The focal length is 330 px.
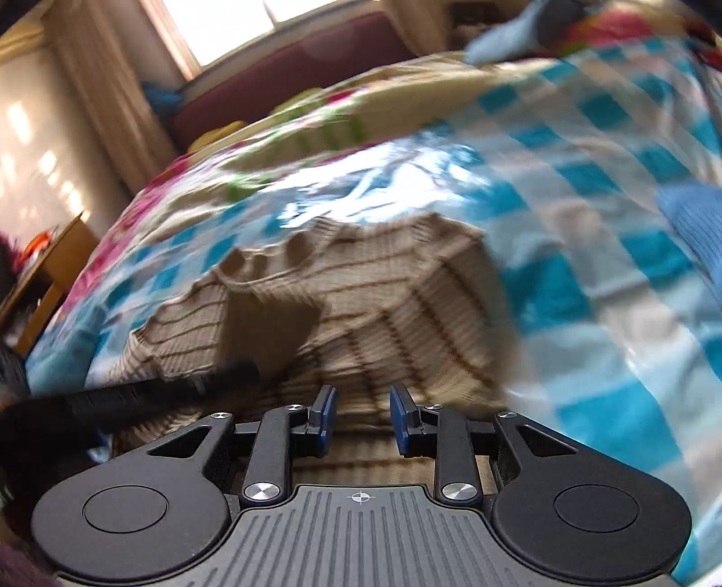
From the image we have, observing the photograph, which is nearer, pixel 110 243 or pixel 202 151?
pixel 110 243

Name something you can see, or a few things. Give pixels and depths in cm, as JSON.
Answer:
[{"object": "dark blurred bar", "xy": [135, 398], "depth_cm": 10.6}]

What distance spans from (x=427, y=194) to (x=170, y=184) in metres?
1.02

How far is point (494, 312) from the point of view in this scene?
0.21 meters

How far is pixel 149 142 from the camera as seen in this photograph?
66.97 inches

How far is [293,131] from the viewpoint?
568 mm

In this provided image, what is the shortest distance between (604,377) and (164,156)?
2461mm

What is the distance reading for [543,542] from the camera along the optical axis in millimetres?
39

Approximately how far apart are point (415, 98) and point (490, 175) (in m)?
0.25

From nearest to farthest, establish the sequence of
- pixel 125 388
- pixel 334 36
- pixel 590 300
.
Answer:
1. pixel 125 388
2. pixel 590 300
3. pixel 334 36

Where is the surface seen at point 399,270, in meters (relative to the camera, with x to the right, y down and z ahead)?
(0.028, -0.031, 0.254)

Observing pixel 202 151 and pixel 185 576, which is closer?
pixel 185 576

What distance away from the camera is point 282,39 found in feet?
4.99

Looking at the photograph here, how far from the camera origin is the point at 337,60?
5.044ft

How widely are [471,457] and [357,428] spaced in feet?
0.41

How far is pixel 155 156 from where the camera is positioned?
1.76 meters

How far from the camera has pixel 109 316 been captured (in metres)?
0.42

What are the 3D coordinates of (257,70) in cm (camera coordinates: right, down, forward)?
(-63.4, -145.8, 158.8)
